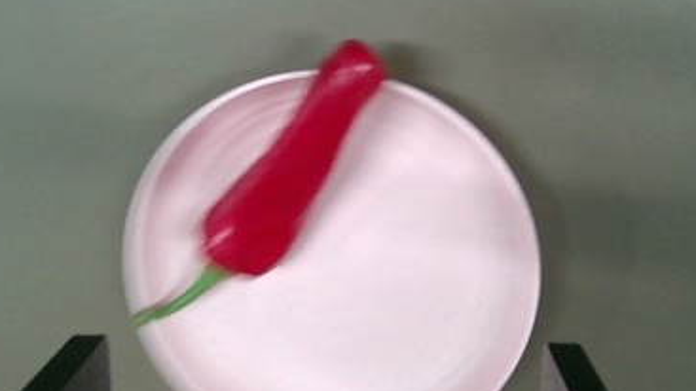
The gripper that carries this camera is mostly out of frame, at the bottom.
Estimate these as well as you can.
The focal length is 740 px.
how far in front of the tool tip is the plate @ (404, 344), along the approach 20.0 centimeters
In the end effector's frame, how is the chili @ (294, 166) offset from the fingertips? left 2.5 centimeters / up 2.2 centimeters / forward 16.1 centimeters
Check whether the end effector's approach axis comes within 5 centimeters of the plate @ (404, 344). nope
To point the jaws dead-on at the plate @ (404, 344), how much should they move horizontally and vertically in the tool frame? right 2.6 centimeters / down 7.5 centimeters
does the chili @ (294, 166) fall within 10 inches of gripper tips yep
